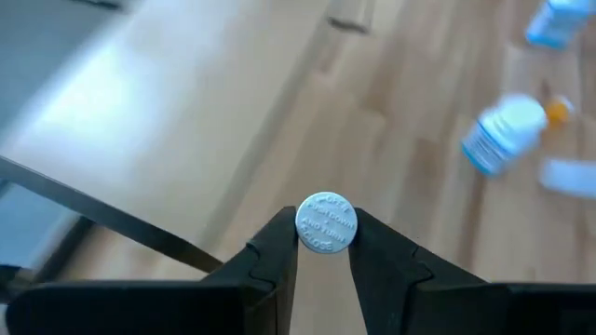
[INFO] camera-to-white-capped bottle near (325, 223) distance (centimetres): 8.8
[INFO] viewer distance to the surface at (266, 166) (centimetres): 37.5
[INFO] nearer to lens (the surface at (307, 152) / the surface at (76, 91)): surface at (307, 152)
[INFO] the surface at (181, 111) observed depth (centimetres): 42.9
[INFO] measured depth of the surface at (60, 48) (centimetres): 169.8
